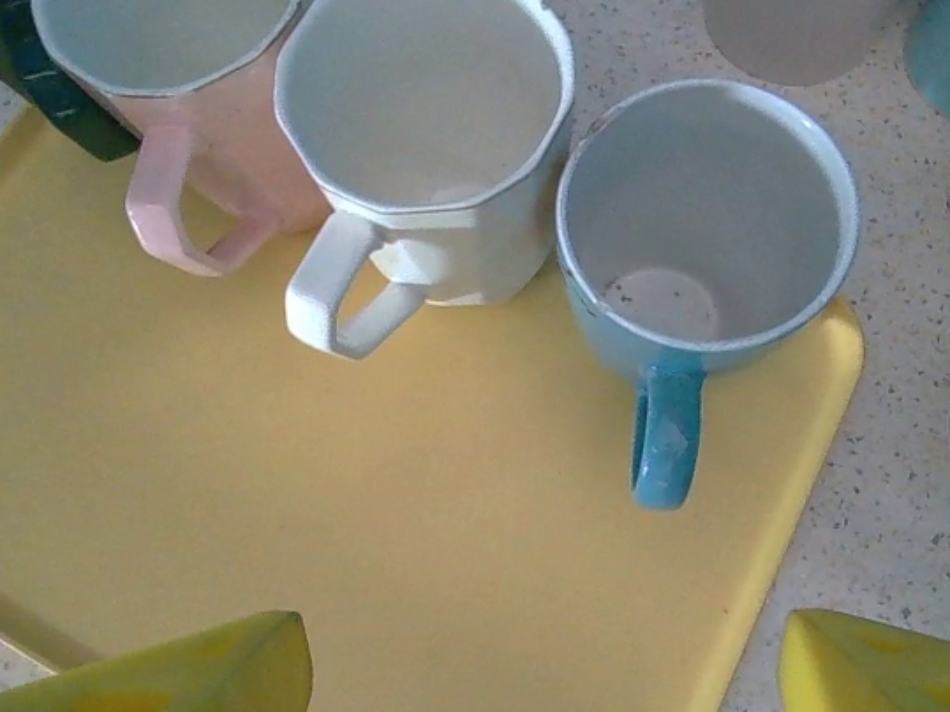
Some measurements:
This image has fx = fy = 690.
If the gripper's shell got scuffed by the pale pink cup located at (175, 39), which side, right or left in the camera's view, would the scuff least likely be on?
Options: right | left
right
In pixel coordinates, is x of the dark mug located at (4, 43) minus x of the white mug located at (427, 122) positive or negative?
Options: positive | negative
negative
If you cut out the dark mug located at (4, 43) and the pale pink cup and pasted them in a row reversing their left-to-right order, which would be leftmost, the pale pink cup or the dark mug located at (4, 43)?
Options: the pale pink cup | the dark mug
the pale pink cup
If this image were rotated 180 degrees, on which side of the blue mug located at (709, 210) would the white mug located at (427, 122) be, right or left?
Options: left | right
right
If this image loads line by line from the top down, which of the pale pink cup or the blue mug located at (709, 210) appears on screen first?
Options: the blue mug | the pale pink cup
the pale pink cup
